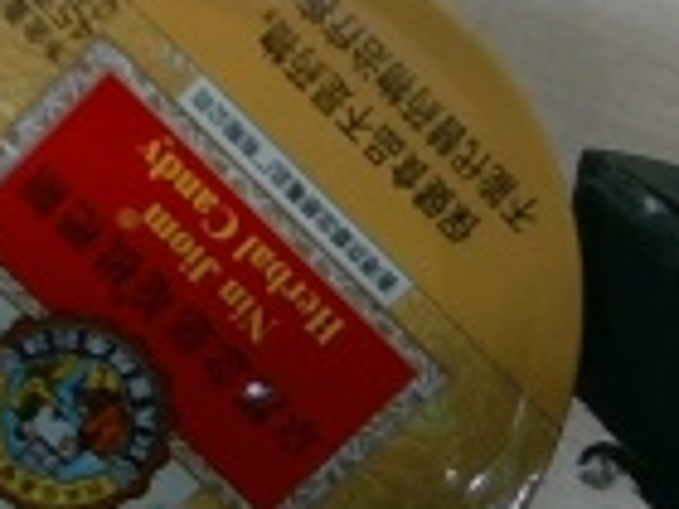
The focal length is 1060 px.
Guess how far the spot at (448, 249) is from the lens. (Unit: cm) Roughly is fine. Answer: Approximately 9 centimetres.
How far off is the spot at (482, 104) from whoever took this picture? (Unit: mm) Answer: That's 91 millimetres.
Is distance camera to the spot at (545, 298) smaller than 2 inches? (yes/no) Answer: no
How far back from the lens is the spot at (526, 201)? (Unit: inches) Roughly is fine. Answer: Looks like 4 inches.
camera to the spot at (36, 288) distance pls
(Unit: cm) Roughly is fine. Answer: Estimated at 9 centimetres.
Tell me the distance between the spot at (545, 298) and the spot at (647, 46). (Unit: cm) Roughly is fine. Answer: They're about 4 centimetres apart.
